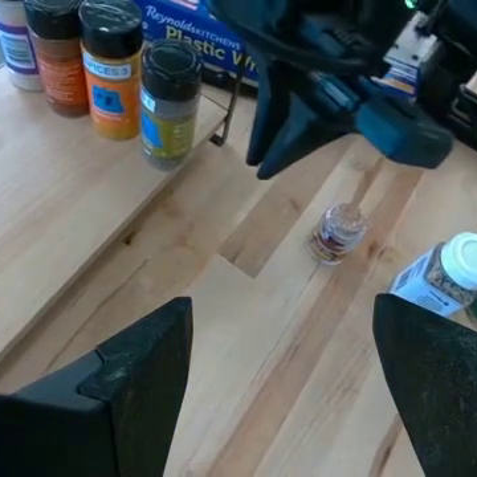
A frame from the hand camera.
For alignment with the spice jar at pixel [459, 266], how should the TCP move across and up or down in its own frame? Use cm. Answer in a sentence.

The gripper should go 15.6 centimetres to the right and 7.4 centimetres down.

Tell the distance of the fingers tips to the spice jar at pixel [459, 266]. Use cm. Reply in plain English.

Distance from the fingertips to the spice jar at pixel [459, 266]: 26.8 centimetres.

